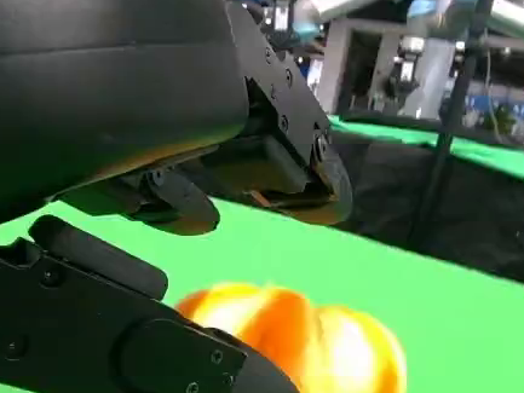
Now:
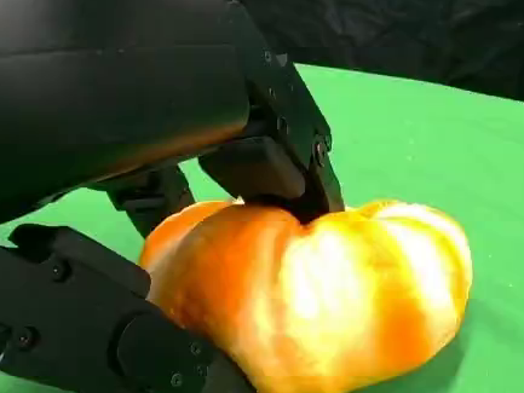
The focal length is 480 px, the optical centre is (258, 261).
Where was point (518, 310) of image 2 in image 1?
out of view
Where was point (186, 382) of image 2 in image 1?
on the gripper
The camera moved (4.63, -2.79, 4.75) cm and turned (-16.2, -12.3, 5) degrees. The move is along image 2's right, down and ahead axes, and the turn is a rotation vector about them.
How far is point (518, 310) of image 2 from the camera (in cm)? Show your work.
In image 1: out of view, so can't triangulate
Depth ≈ 17.8 cm
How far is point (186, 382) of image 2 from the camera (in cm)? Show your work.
In image 1: it moves with the camera, so can't triangulate
Depth ≈ 10.5 cm
